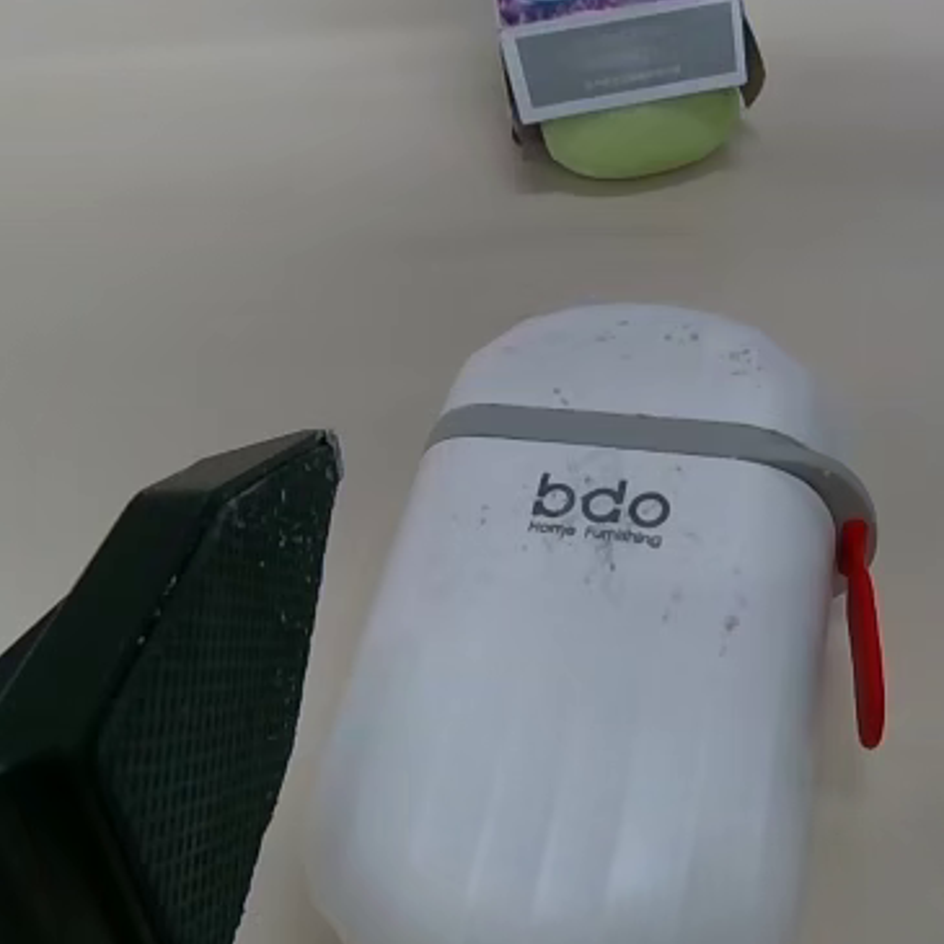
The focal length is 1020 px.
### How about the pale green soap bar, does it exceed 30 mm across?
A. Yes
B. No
B

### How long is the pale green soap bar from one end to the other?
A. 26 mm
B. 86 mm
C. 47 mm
C

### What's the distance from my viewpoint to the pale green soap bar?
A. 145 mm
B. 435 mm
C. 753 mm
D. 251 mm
D

